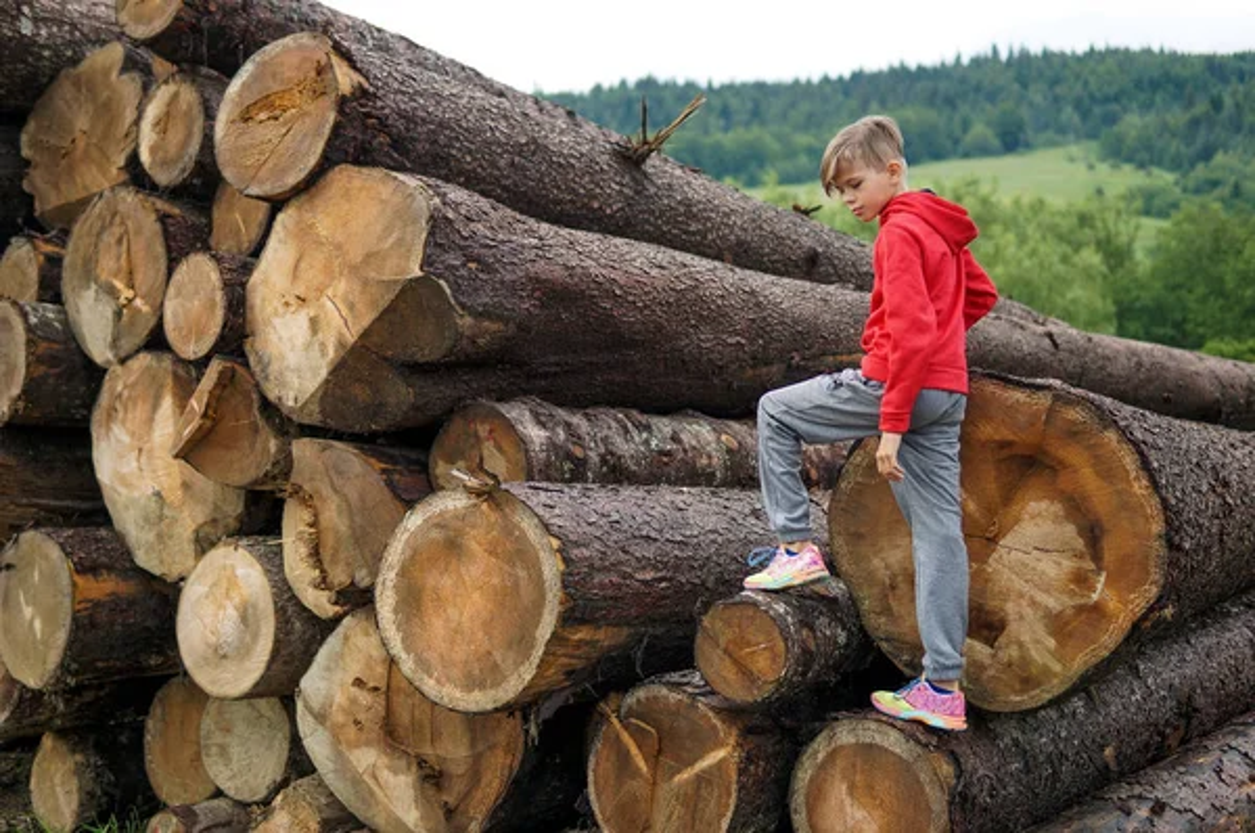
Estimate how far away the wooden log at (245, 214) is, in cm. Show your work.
Edges: (236, 190), (215, 251)
Real span ≈ 23.5 cm
Apparent span = √((236 - 215)² + (251 - 190)²) = 65 px
Focal length ≈ 1170 px
Depth = focal length · real span / apparent span = 1170 · 23.5 / 65 = 423.0 cm
